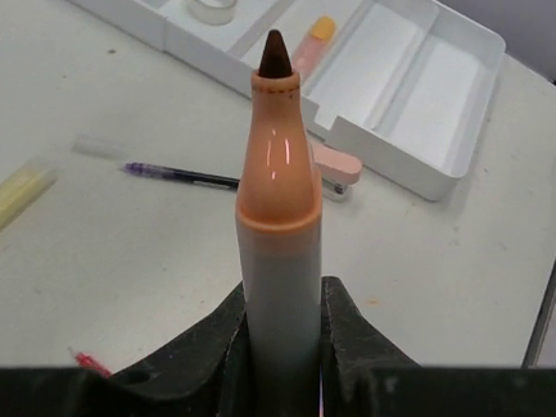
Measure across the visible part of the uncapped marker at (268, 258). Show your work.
Real size ≈ 1.4 cm
Opposite edges: (240, 258), (320, 258)
Size in pixels = 320 − 240 = 80 px
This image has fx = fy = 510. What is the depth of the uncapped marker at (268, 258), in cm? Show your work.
Distance from the camera = focal length × real size ÷ size in pixels = 510 × 1.4 ÷ 80 = 8.9 cm
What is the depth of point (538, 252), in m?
0.52
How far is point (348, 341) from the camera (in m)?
0.09
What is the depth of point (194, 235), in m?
0.41
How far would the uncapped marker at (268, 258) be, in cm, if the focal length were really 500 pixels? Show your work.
Distance from the camera = focal length × real size ÷ size in pixels = 500 × 1.4 ÷ 80 = 8.8 cm
